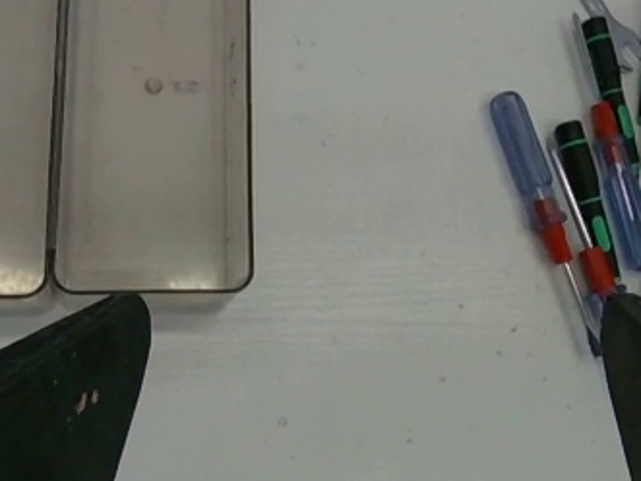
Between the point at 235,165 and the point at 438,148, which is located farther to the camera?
the point at 438,148

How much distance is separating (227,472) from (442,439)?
0.11 meters

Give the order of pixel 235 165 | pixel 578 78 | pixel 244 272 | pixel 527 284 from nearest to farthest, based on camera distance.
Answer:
pixel 244 272 < pixel 235 165 < pixel 527 284 < pixel 578 78

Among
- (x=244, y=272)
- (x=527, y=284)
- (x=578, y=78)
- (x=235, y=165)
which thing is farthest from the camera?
(x=578, y=78)

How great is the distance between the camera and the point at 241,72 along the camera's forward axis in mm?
363

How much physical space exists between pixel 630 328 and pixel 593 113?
33.8 centimetres

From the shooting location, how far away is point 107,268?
35.6 cm

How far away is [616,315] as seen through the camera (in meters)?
0.14

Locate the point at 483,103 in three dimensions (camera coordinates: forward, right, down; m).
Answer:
(0.426, 0.094, -0.078)

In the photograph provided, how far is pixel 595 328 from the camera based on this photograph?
15.89 inches

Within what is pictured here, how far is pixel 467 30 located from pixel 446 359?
0.19 m

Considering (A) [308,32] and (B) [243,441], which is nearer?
(B) [243,441]

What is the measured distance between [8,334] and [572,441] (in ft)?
0.93

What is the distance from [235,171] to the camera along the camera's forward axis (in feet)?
1.24

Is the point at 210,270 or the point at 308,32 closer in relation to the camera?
the point at 210,270

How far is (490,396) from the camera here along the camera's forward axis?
390 millimetres

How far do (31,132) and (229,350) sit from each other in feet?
0.44

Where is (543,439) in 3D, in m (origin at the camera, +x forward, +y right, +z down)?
(0.391, 0.118, 0.105)

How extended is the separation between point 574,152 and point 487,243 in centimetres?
7.6

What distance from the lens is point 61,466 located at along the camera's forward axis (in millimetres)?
118

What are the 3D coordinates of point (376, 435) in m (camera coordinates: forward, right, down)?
(0.371, 0.028, 0.095)

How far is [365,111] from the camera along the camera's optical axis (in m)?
0.41

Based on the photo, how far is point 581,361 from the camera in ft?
1.33
